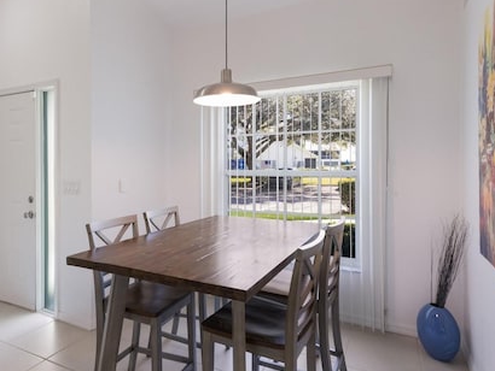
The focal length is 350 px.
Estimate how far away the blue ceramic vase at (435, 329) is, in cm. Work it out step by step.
Edges: (424, 304), (452, 360)
Real size ≈ 41.5 cm
Size in the image = √((452 − 424)² + (360 − 304)²) = 63 px
Depth = focal length × real size / size in the image = 350 × 41.5 / 63 = 230.6 cm
